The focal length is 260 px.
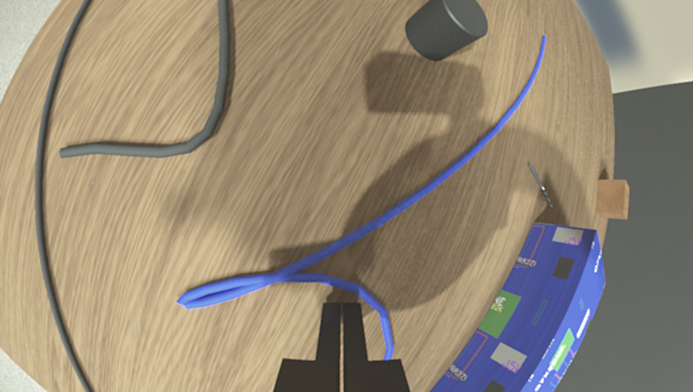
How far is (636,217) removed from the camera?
28.7cm

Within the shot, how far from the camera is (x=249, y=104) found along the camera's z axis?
10.8 cm

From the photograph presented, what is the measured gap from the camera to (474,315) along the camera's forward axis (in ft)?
0.531

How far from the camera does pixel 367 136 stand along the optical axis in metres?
0.128

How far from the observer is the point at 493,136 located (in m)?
0.162

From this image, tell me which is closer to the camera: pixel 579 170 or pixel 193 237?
pixel 193 237

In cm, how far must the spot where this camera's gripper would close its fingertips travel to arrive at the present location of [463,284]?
8.7

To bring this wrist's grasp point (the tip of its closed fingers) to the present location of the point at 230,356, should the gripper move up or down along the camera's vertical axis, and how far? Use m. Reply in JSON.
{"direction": "down", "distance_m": 0.022}

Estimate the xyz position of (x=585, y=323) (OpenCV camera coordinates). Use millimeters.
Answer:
(203, 108, 136)

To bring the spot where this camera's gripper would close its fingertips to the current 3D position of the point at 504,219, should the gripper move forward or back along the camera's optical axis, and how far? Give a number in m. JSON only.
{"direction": "forward", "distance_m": 0.046}

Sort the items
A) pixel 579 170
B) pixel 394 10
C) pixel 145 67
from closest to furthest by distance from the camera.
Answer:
pixel 145 67
pixel 394 10
pixel 579 170

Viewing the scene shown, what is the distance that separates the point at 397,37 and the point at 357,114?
0.059 m

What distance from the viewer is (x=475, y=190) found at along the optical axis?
0.510 feet

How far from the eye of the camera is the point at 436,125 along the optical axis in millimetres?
143

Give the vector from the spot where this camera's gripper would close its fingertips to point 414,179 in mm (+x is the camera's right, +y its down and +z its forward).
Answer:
(40, -70, 17)

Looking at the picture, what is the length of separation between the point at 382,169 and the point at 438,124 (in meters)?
0.048

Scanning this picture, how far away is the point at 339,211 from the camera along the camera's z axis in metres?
0.125

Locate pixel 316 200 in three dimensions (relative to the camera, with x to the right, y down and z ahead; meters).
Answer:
(-0.014, 0.002, 0.120)

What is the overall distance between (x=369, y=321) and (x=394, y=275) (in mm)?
29

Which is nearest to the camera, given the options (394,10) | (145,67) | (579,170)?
(145,67)

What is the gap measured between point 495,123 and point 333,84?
0.121m

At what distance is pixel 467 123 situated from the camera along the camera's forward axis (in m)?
0.152

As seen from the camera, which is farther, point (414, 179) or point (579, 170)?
point (579, 170)

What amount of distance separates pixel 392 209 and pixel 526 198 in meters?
0.134

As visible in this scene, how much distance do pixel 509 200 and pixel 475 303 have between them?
3.13 inches

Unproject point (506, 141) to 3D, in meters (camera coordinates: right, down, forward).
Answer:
(0.120, -0.041, 0.167)

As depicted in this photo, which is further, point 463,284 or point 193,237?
point 463,284
